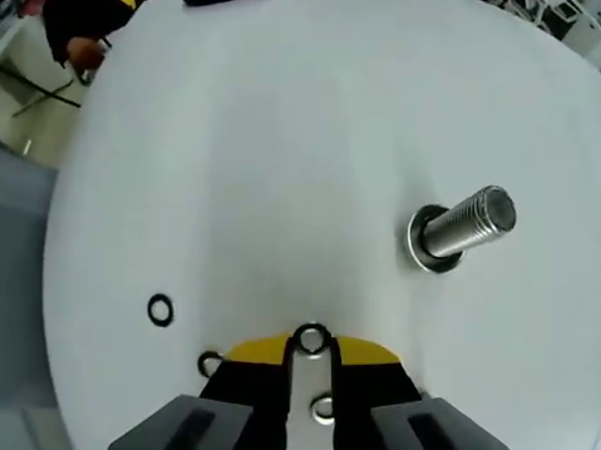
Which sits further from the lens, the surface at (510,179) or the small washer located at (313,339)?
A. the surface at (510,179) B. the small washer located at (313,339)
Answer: A.
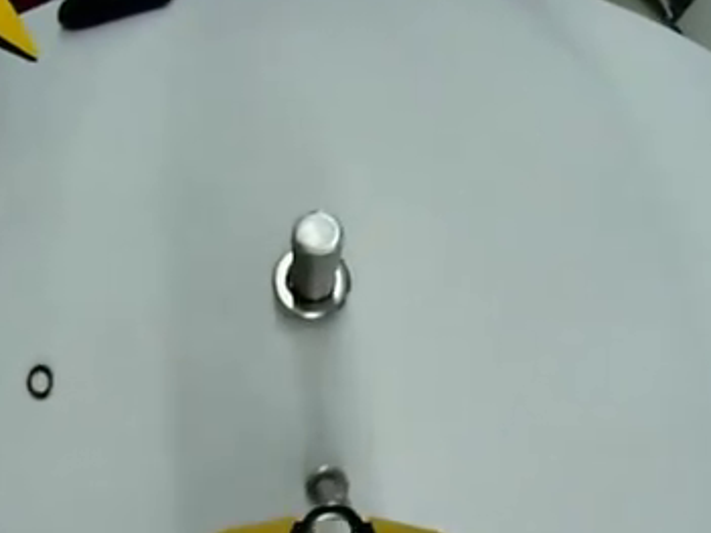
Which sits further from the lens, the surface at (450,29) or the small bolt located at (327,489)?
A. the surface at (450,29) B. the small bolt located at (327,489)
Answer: A.
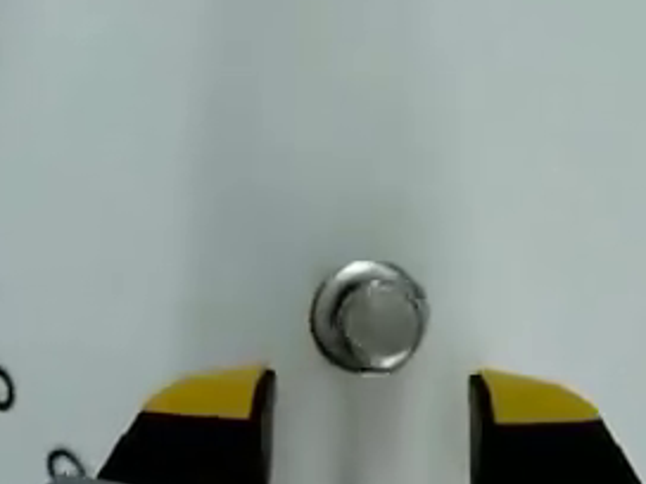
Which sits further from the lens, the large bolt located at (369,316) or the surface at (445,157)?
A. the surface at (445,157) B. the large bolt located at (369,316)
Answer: A.
